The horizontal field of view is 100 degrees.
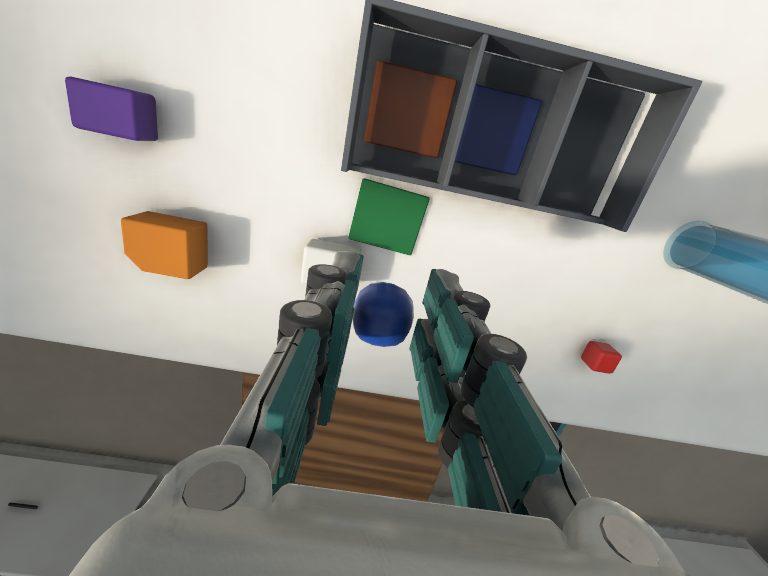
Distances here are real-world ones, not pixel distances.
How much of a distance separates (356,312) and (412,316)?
3.0 centimetres

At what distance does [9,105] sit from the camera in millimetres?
288

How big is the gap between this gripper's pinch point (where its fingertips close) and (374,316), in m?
0.021

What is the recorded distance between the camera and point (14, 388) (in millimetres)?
1341

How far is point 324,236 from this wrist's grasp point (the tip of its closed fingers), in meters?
0.210

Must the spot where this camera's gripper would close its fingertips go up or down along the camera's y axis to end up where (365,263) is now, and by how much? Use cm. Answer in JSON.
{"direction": "up", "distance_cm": 4.2}

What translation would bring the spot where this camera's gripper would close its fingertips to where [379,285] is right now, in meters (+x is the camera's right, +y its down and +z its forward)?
(-0.005, -0.018, 0.031)

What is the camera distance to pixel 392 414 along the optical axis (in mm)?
744

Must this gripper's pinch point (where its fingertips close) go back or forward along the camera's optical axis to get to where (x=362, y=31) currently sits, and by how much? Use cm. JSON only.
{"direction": "forward", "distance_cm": 6.9}

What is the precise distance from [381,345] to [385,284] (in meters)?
0.034

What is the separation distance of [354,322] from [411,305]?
0.032 meters

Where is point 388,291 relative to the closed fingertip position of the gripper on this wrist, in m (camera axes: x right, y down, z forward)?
(0.000, -0.014, 0.026)

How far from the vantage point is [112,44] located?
0.889 ft

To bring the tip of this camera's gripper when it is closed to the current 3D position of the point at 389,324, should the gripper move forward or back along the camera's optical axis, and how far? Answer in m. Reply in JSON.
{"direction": "forward", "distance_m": 0.020}

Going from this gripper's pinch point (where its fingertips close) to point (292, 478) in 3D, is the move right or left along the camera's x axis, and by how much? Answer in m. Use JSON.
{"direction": "left", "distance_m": 0.026}

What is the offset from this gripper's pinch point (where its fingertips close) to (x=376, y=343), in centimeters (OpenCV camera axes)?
(-0.6, 1.4, 2.8)

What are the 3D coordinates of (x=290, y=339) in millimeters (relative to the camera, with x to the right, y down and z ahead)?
(-25, 14, 87)

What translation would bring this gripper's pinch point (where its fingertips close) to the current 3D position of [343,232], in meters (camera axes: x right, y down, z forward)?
(-0.043, -0.073, 0.186)

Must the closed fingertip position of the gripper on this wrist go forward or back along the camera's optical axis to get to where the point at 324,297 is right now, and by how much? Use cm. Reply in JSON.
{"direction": "back", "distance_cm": 3.9}

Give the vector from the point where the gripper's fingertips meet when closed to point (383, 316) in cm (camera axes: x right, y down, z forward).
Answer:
(-0.2, -0.2, 1.9)
